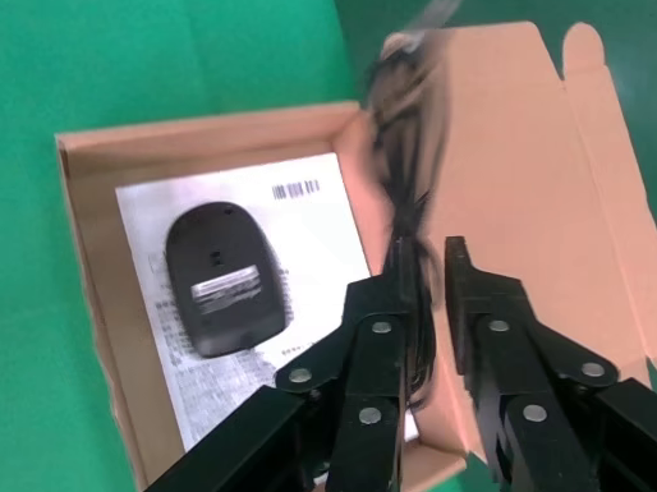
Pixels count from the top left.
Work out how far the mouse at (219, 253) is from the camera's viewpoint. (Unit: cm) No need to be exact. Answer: Roughly 33 centimetres.
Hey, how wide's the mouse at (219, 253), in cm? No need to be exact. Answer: It's about 6 centimetres across.
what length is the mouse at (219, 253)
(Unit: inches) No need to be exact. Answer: Estimated 4 inches.
